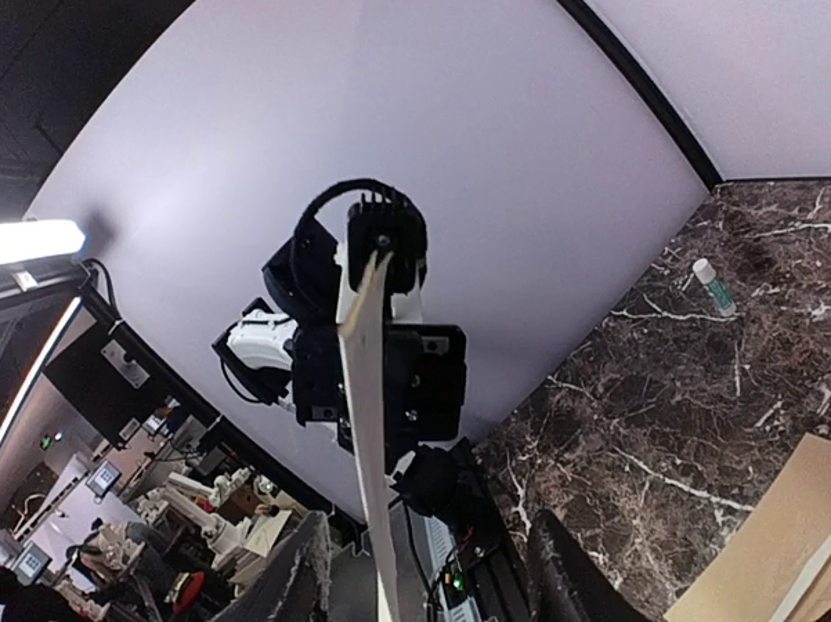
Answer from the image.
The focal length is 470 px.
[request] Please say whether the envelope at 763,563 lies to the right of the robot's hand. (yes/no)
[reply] Yes
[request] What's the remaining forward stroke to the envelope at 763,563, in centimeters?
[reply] 9.6 centimeters
